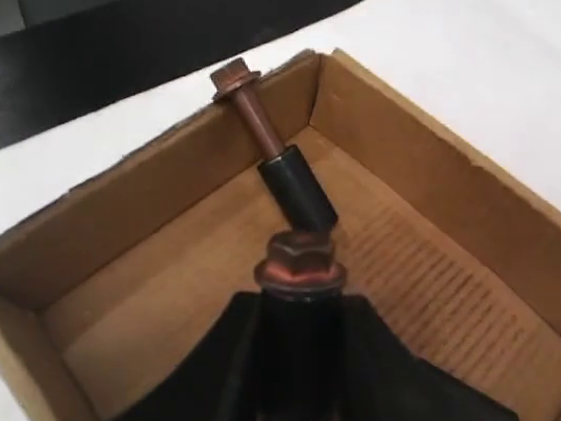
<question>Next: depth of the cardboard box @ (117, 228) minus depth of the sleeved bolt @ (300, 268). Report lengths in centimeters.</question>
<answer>9.0</answer>
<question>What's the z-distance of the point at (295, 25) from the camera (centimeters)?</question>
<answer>28.9</answer>
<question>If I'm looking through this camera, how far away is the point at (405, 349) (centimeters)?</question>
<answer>9.2</answer>
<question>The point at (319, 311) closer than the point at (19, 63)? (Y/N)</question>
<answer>Y</answer>
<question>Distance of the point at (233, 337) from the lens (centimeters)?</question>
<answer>9.4</answer>
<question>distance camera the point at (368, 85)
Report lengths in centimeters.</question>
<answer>19.8</answer>
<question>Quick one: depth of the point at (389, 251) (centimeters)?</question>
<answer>21.3</answer>
